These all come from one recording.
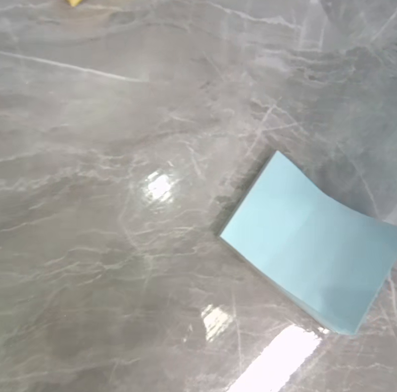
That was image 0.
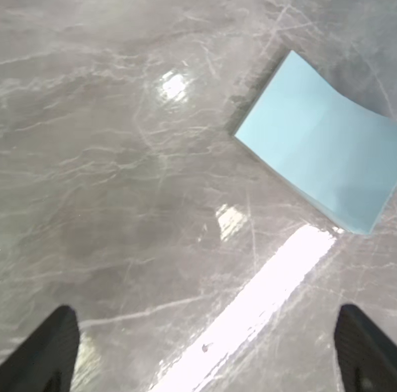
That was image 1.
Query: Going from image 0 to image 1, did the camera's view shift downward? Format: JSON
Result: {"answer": "yes"}
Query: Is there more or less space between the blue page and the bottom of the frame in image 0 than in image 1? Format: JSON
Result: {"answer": "less"}
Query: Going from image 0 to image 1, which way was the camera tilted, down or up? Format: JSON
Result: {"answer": "down"}
